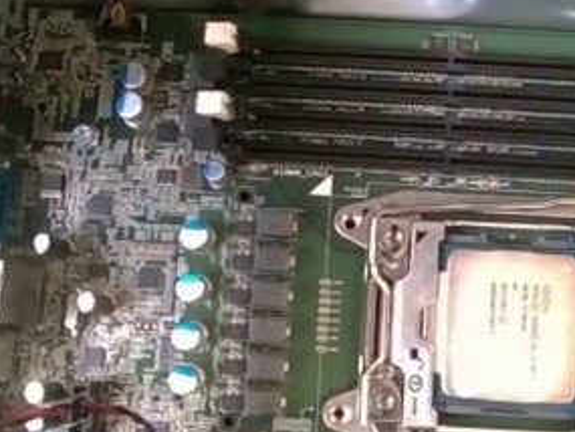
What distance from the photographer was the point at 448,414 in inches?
8.70

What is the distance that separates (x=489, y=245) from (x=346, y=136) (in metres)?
0.053

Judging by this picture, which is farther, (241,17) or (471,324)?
(241,17)

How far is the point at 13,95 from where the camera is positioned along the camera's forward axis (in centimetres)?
23.4

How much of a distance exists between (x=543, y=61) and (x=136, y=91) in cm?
12.1

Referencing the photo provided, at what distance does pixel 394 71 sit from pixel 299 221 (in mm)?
53

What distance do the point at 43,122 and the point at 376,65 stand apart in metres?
0.101

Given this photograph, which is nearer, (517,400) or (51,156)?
(517,400)

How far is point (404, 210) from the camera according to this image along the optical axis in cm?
22.9

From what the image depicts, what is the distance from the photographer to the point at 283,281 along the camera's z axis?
22.8 centimetres

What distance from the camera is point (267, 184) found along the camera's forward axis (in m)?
0.238

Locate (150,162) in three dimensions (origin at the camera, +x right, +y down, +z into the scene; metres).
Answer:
(-0.040, -0.016, 0.241)

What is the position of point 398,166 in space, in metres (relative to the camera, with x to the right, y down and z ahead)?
(0.033, -0.014, 0.233)

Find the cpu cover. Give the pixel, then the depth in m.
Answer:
(400, 315), 0.224 m

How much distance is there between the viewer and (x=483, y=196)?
231 mm

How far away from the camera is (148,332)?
0.771ft

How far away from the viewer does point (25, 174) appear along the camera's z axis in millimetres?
244
